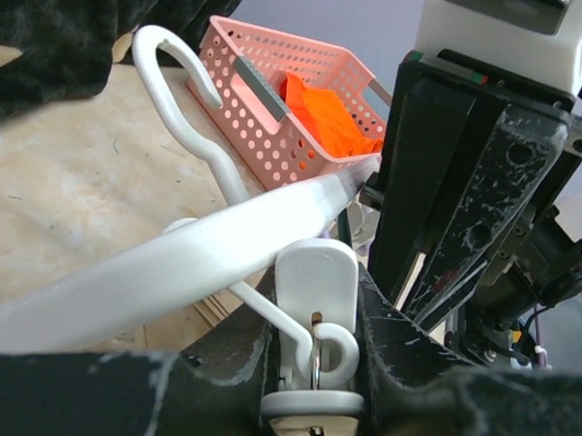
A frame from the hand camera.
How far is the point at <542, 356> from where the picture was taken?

56.5 cm

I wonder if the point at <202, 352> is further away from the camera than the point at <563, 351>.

No

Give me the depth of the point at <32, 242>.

30.2 cm

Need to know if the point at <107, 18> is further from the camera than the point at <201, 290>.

Yes

